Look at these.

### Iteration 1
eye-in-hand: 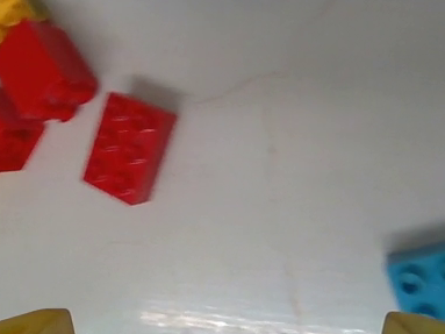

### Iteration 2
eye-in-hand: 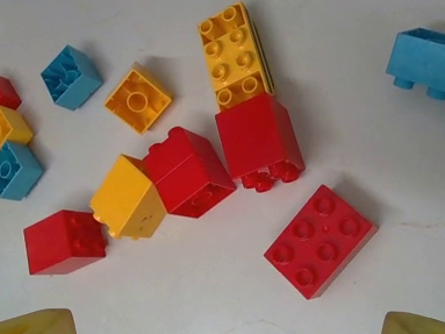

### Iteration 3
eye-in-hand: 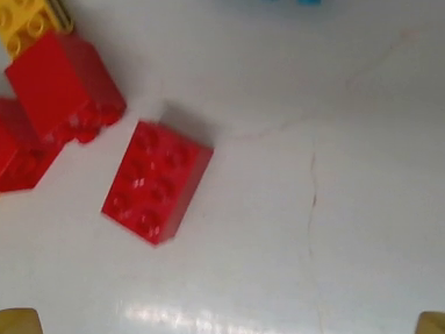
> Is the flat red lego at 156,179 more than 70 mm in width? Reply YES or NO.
NO.
